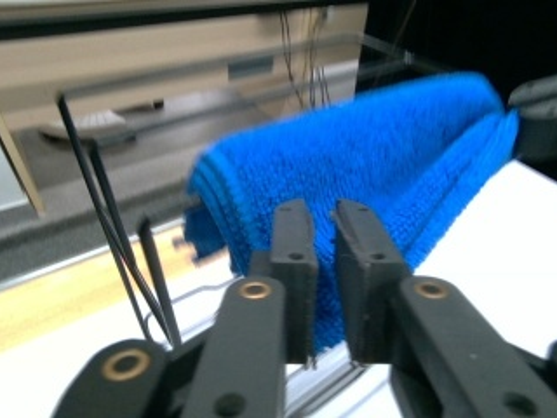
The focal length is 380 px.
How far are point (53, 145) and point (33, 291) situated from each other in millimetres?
1506

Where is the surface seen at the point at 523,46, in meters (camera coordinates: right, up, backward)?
(0.819, 0.545, -1.246)

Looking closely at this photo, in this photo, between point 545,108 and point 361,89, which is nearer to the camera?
point 545,108

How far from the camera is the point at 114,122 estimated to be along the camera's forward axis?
5.524ft

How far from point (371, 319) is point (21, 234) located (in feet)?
4.901

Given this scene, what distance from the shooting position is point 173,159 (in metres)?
1.668

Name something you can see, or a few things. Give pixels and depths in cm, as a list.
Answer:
- towel [366, 164]: 15.0 cm

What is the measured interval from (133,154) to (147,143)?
0.099m

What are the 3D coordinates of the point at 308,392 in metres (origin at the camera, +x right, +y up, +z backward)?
(0.027, -0.165, -0.337)

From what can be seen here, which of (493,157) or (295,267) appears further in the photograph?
(493,157)

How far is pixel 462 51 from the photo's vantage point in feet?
4.741

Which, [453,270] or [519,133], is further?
[453,270]

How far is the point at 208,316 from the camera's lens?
389 mm

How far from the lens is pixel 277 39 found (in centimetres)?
154.6

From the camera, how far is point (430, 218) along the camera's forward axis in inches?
5.66

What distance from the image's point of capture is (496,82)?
1354mm

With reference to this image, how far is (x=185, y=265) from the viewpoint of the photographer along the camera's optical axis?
459mm

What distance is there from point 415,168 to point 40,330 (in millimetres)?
401
